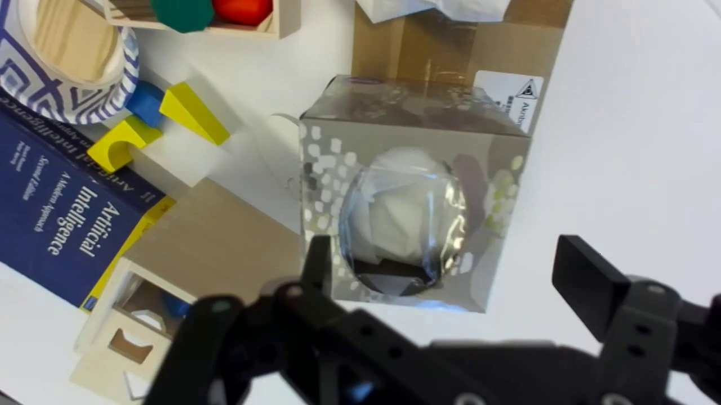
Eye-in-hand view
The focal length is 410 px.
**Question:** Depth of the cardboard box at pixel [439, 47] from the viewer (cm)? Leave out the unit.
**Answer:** 29.1

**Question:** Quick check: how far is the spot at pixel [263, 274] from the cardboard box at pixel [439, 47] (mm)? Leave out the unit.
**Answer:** 233

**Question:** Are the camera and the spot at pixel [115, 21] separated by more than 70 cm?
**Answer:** No

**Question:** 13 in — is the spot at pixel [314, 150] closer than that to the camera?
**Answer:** Yes

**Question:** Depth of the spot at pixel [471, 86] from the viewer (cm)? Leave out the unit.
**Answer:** 30.0

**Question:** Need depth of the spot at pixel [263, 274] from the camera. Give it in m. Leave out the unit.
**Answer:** 0.361

